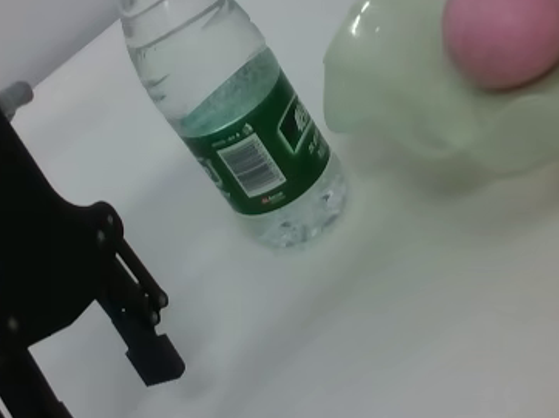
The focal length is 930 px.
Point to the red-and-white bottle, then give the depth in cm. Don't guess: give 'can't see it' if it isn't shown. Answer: can't see it
